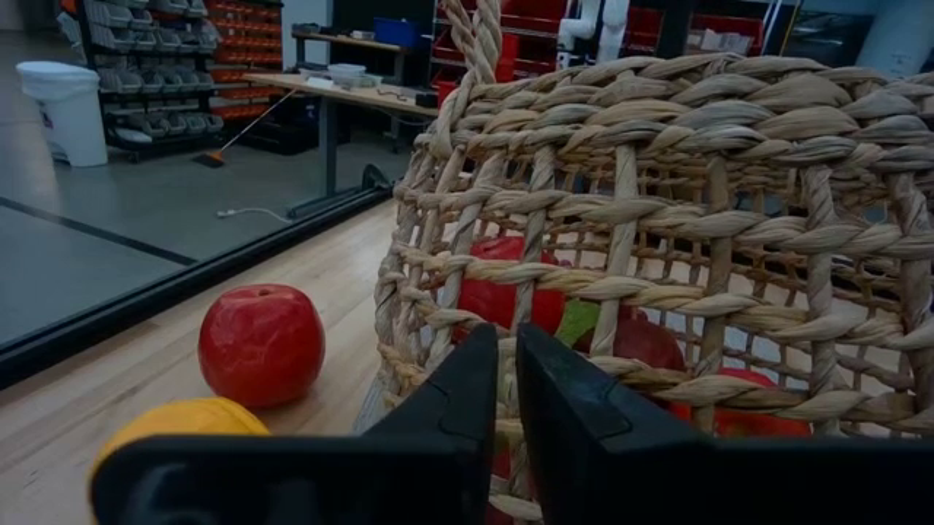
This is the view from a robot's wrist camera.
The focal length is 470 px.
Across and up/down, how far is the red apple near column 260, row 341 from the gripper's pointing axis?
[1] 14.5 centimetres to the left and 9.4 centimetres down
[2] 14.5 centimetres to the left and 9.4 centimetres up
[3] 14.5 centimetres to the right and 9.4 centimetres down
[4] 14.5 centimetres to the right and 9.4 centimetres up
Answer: 1
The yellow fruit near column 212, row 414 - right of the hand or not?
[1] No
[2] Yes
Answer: 1
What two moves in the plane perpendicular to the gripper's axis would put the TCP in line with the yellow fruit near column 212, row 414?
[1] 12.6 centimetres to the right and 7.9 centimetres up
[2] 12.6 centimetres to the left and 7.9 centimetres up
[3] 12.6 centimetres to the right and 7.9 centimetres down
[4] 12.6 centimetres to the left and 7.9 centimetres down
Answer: 4
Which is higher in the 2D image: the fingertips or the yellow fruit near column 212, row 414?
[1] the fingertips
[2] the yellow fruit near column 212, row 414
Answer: 1
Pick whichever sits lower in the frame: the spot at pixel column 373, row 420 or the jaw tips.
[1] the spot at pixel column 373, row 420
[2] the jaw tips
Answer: 1
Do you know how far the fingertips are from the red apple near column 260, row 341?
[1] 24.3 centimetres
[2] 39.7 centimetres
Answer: 1
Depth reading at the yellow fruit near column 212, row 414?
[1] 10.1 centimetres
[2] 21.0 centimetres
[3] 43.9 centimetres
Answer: 2
